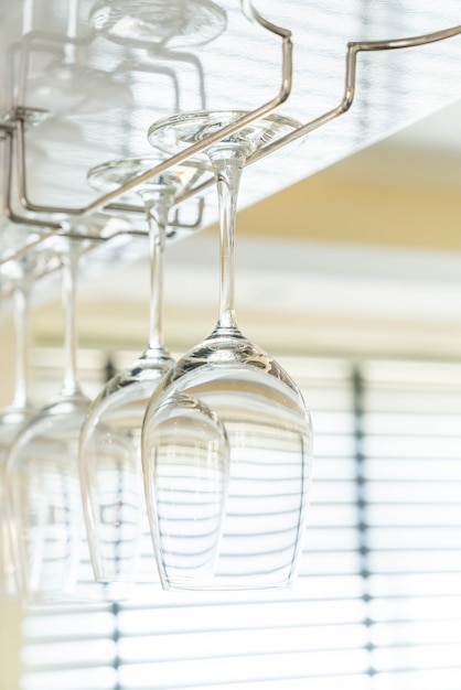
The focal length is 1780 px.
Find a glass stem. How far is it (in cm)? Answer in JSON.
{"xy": [227, 222], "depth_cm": 83.7}
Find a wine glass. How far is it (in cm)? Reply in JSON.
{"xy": [235, 403], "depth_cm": 77.9}
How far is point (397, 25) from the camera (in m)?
0.797
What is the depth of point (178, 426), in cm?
79.7
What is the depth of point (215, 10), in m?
0.801
